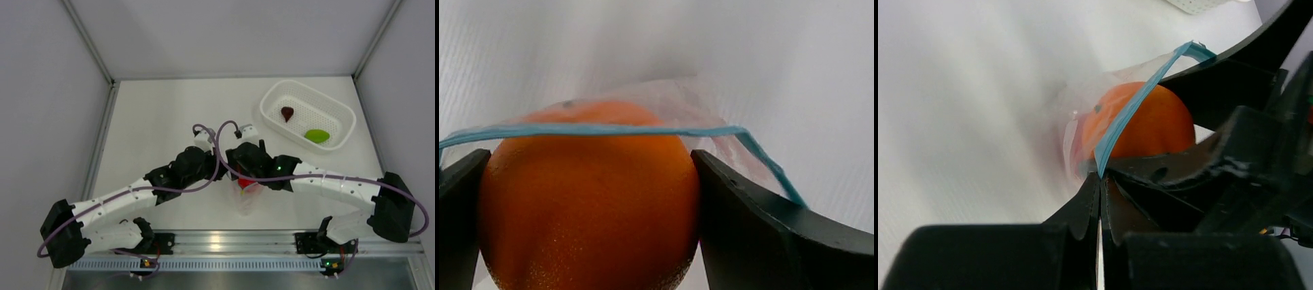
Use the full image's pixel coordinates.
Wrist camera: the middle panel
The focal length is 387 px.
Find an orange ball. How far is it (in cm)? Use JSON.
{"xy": [589, 246], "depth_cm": 10.1}
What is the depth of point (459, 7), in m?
0.28
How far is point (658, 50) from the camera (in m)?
0.27
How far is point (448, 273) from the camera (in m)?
0.10
